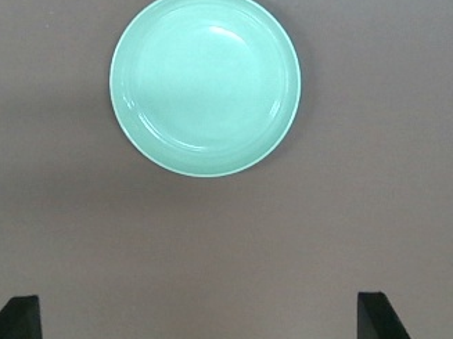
Operator: Is the green plate at pixel (205,82) beyond where the jaws end up after a 22 cm advance along their pointing direction?
Robot: Yes
